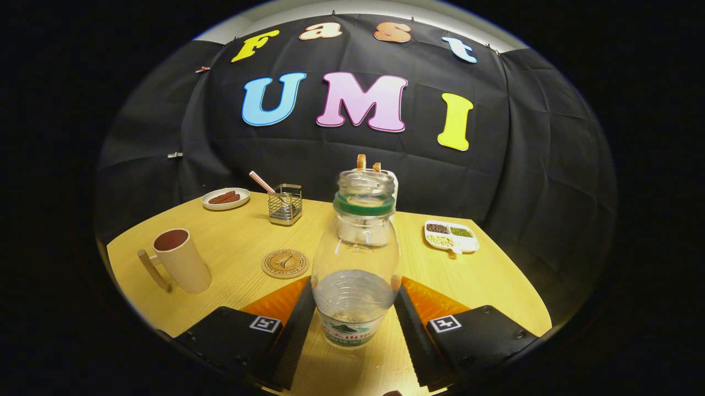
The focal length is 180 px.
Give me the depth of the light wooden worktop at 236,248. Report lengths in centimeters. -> I'd estimate 30.8 centimeters.
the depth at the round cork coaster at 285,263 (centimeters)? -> Around 27.6 centimeters.
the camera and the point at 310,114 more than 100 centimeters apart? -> No.
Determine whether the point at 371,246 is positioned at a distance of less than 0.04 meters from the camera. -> No.
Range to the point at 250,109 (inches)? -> Its depth is about 24.4 inches.
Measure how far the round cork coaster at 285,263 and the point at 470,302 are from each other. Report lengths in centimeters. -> Looks like 33.2 centimeters.
